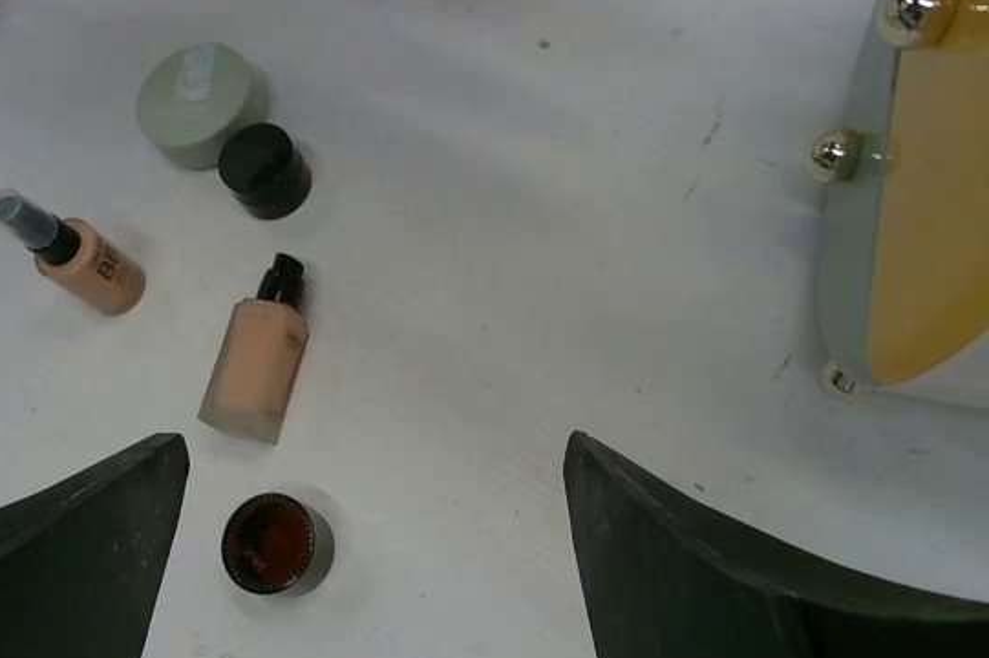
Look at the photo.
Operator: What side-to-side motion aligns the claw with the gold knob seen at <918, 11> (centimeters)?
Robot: Right by 16.3 cm
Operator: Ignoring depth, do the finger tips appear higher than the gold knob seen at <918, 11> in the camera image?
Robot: No
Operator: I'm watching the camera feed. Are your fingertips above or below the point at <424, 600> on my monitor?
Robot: Above
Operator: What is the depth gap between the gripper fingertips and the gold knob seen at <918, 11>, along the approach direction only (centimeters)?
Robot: About 14.3 cm
